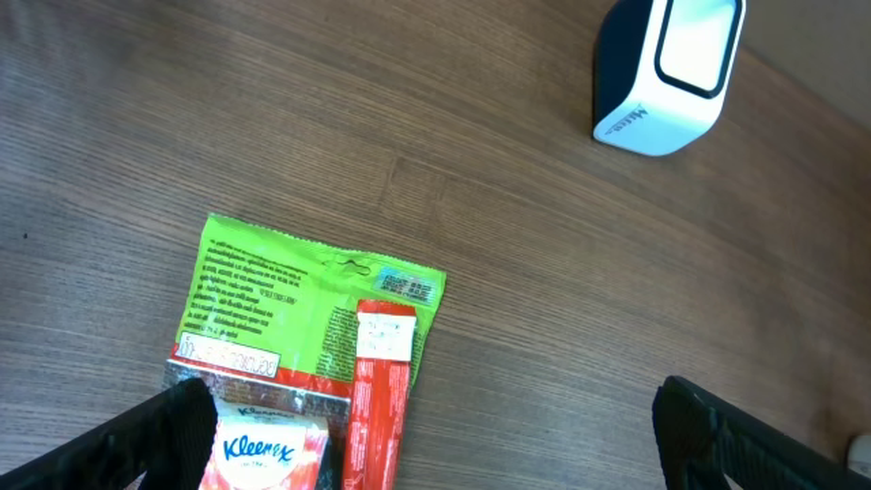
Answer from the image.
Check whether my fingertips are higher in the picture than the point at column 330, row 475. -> yes
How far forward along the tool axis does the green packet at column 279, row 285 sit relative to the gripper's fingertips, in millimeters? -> about 131 mm
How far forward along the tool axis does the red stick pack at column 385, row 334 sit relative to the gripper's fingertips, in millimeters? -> about 126 mm
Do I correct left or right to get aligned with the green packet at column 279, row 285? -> left
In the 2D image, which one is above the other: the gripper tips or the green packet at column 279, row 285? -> the green packet at column 279, row 285
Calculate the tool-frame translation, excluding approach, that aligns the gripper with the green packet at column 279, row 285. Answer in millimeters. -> left 83 mm, down 50 mm
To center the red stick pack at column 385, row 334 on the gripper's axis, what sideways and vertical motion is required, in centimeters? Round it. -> left 3 cm, down 8 cm
